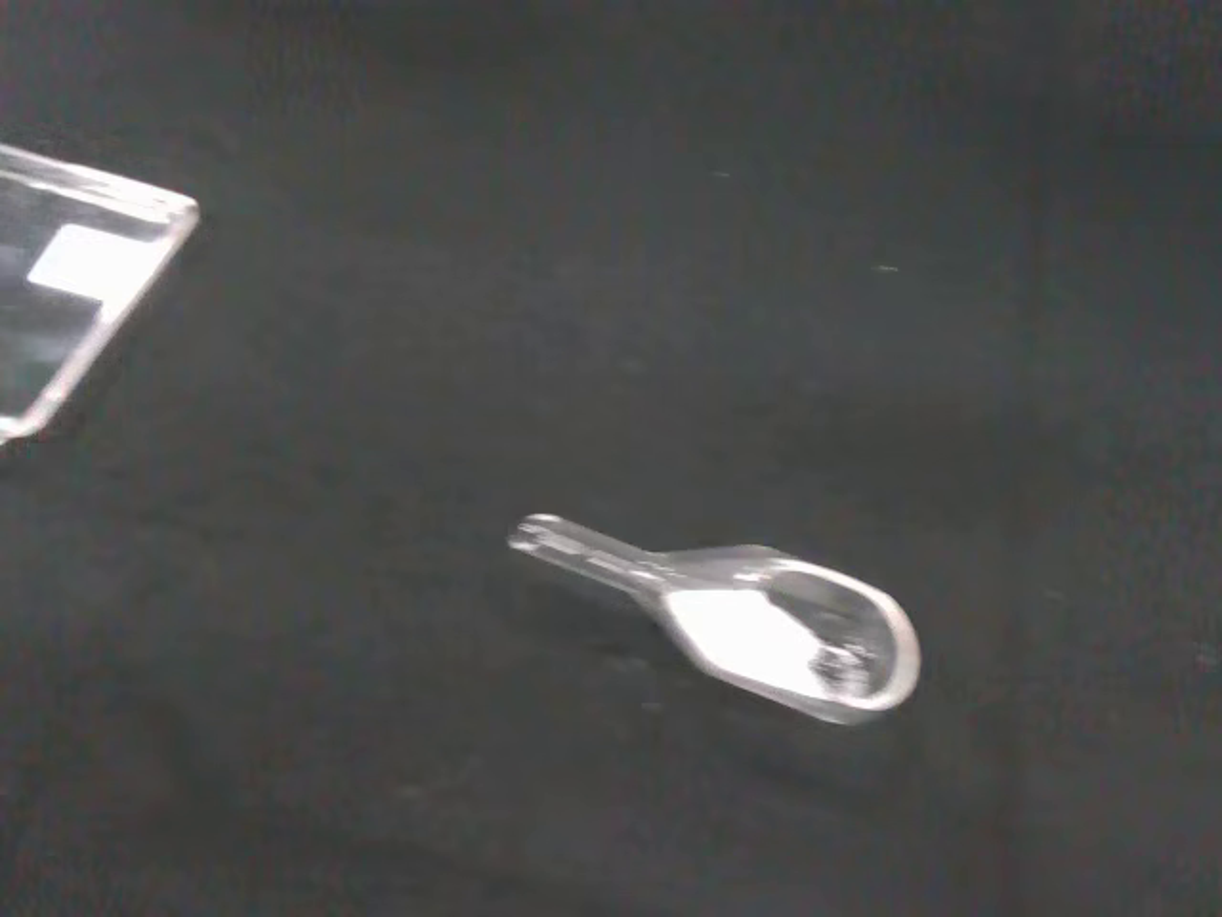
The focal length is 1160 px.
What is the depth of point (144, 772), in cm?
27.7
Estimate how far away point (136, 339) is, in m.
0.345
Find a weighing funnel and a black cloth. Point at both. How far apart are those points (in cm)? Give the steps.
Weighing funnel: at (764, 633), depth ≈ 30.2 cm
Black cloth: at (575, 228), depth ≈ 38.7 cm
Gap across the image ≈ 13.3 cm
Depth gap = 38.7 - 30.2 = 8.5 cm
Distance = sqrt(gap across the image^2 + depth gap^2) = sqrt(13.3^2 + 8.5^2) = 15.8 cm
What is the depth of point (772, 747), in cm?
29.4
